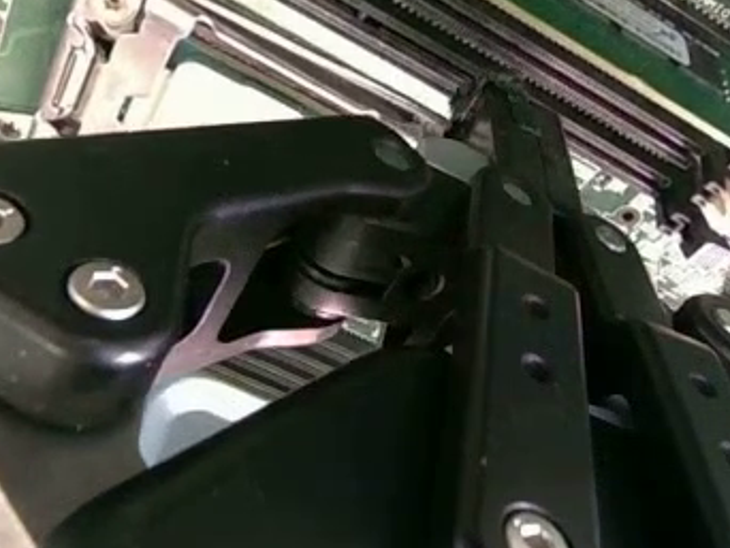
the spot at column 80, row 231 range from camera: 0.081 m
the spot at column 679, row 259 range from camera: 0.190 m
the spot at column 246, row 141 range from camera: 0.102 m
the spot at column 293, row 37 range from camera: 0.163 m
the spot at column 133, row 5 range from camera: 0.159 m
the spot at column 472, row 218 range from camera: 0.110 m
